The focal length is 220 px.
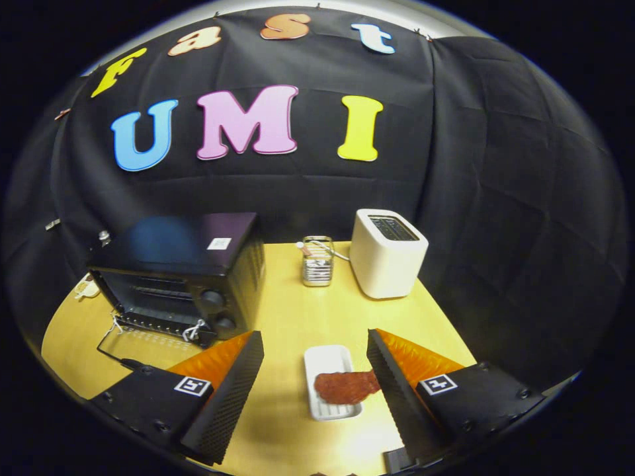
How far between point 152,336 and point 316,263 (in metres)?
0.414

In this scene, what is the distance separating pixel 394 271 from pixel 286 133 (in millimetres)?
620

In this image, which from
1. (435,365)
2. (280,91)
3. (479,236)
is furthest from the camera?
(479,236)

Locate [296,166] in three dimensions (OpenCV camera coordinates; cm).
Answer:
(-7.6, -29.4, 73.9)

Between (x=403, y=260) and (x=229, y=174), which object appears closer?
(x=403, y=260)

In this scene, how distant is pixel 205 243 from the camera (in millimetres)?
319

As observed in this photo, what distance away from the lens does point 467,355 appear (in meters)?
0.273

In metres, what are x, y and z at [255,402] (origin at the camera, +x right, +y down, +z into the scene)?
(-0.089, 0.272, 0.213)

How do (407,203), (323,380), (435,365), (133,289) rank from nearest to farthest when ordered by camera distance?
(435,365), (323,380), (133,289), (407,203)

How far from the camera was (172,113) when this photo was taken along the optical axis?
1.715ft

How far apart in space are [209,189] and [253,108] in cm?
37.4

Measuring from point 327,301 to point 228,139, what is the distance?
67.2cm

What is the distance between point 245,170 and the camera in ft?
2.316

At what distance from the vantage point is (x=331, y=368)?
0.871 feet

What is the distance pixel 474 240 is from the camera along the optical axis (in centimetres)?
70.3

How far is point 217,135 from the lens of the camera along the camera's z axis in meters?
0.623

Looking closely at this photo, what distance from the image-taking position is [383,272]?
42.0 cm

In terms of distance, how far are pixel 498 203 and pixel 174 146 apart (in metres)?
1.196

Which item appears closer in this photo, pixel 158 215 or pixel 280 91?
pixel 280 91

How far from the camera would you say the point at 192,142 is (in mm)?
608

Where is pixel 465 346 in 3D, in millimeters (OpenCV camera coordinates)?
(289, 237, 294)

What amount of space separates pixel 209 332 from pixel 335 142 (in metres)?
0.765
